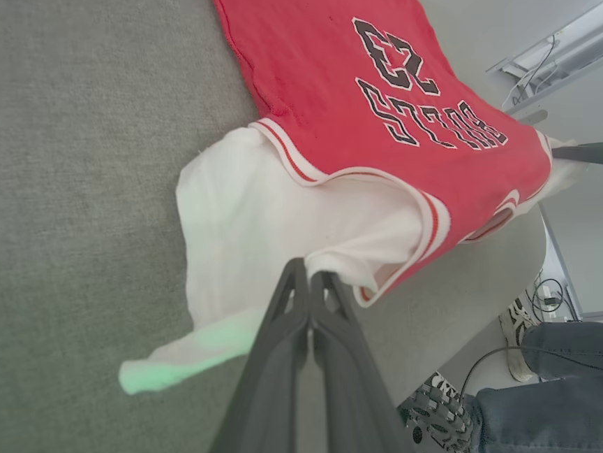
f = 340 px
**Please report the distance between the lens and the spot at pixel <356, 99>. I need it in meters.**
0.252

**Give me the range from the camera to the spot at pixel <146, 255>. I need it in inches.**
6.6

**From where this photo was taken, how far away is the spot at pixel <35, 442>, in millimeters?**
136

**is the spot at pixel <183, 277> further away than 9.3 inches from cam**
No

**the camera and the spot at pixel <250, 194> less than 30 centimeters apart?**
Yes

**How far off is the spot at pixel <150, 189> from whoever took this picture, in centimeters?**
17.5

